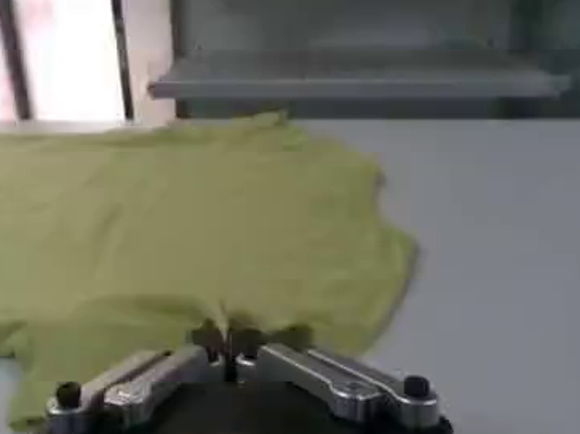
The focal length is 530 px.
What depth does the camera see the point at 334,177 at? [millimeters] It's about 500 millimeters away.
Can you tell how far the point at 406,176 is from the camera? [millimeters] Depth: 511 millimeters.
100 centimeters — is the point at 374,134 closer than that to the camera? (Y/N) Y
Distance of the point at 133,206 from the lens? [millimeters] Around 444 millimeters.
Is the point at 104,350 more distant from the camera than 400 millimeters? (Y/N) N
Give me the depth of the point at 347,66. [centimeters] Approximately 131.9 centimeters.
